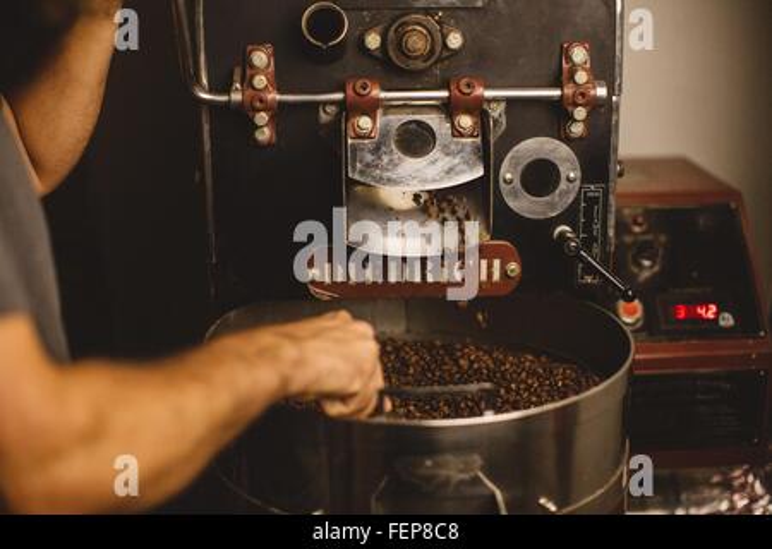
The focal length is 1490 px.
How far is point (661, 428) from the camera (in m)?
1.889
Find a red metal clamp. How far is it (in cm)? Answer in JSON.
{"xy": [261, 93], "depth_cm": 167.9}
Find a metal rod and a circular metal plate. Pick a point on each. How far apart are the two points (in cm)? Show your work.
Metal rod: at (429, 95), depth ≈ 168.3 cm
Circular metal plate: at (524, 162), depth ≈ 172.6 cm
Gap in the image plane ≈ 13.2 cm
Depth gap = 172.6 - 168.3 = 4.3 cm
Distance = √(gap in the image plane² + depth gap²) = √(13.2² + 4.3²) = 13.9 cm
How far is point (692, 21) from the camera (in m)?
2.184
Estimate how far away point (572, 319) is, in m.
1.770
